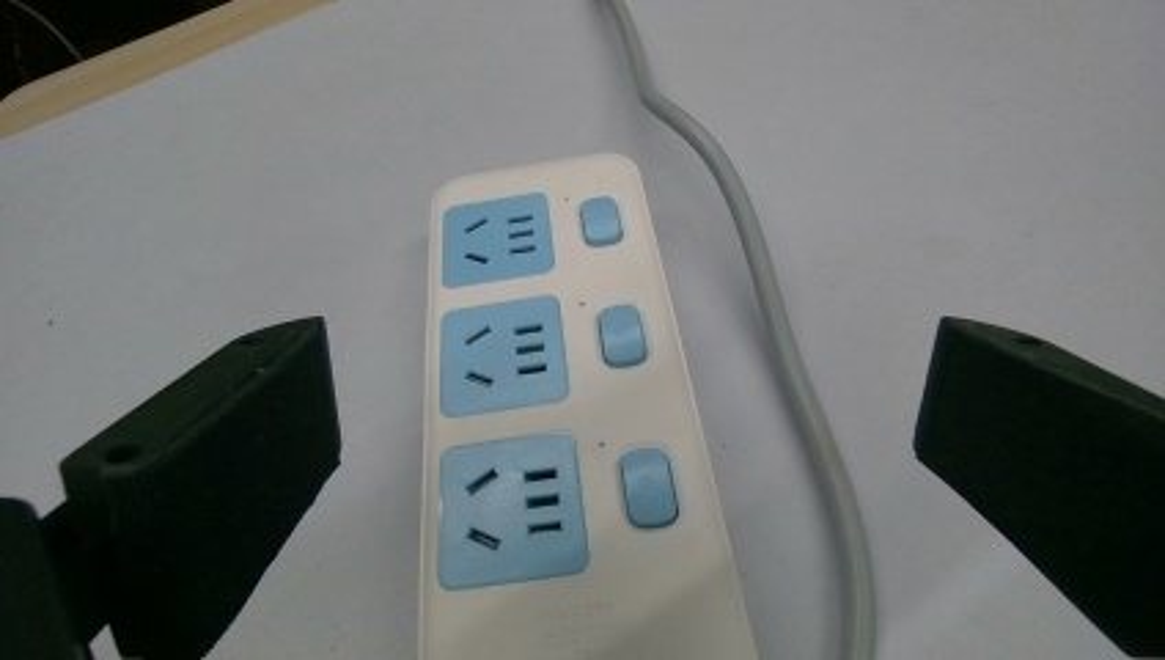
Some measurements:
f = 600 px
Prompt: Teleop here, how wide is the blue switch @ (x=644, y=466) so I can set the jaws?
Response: About 1.1 cm.

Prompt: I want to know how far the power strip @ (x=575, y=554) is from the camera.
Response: About 13.3 cm.

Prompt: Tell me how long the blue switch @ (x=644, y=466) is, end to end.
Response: About 1.8 cm.

